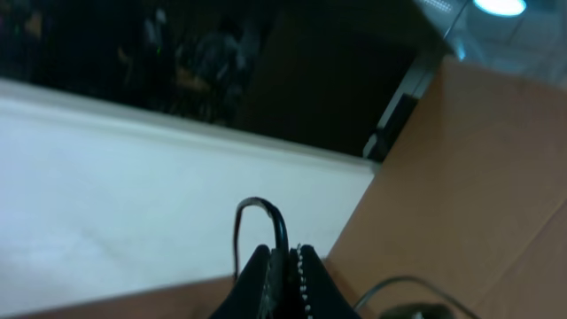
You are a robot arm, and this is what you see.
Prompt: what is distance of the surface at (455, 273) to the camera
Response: 74.8 centimetres

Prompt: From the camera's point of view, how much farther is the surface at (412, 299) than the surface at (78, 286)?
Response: 30.6 centimetres

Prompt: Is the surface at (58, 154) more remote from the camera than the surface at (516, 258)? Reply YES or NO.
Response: NO

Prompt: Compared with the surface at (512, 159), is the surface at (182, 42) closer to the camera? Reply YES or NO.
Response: NO

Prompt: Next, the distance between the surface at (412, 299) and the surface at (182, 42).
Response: 98.2 centimetres

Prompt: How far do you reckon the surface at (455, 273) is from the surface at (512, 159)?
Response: 32.0 centimetres

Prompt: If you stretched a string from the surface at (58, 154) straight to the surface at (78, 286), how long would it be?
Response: 27.2 centimetres

